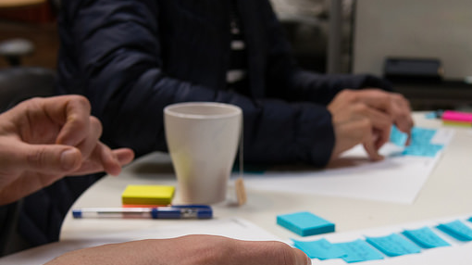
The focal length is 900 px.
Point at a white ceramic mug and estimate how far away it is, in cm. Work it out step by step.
Pixel: (203, 148)
Endpoints: (200, 203), (204, 103)
Apparent span = √((204 - 200)² + (203 - 103)²) = 100 px
Real span ≈ 10.0 cm
Distance = focal length · real span / apparent span = 900 · 10.0 / 100 = 90.0 cm
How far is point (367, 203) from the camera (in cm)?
92.3
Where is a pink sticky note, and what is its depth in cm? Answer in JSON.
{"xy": [458, 116], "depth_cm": 130.0}
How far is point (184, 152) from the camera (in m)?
0.894
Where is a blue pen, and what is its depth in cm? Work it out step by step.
Pixel: (146, 212)
Endpoints: (72, 214), (211, 212)
Apparent span = √((211 - 72)² + (214 - 212)²) = 139 px
Real span ≈ 13.2 cm
Distance = focal length · real span / apparent span = 900 · 13.2 / 139 = 85.5 cm
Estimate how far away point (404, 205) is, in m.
0.919
